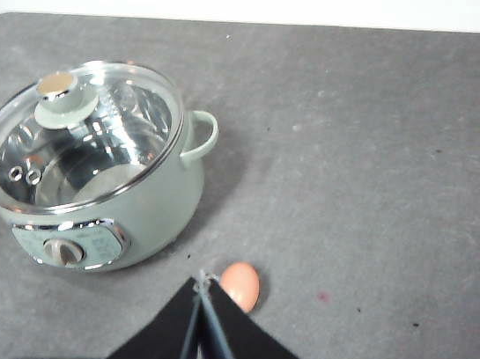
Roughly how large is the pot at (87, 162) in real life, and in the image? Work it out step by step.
True size: about 21.8 cm
Edge pixels: (8, 226), (183, 106)
Size in pixels = sqrt((183 - 8)^2 + (226 - 106)^2) = 212 px
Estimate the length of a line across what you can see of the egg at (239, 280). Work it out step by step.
True size: about 4.4 cm
Edge pixels: (227, 268), (257, 298)
Size in pixels = sqrt((257 - 227)^2 + (298 - 268)^2) = 42 px
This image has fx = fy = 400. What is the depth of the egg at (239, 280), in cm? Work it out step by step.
Depth = focal length * true size / size in pixels = 400 * 4.4 / 42 = 41.9 cm
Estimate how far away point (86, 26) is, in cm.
85.5
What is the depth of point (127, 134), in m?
0.512
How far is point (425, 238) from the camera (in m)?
0.437
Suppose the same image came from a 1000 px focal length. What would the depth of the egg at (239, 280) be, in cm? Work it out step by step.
Depth = focal length * true size / size in pixels = 1000 * 4.4 / 42 = 104.8 cm
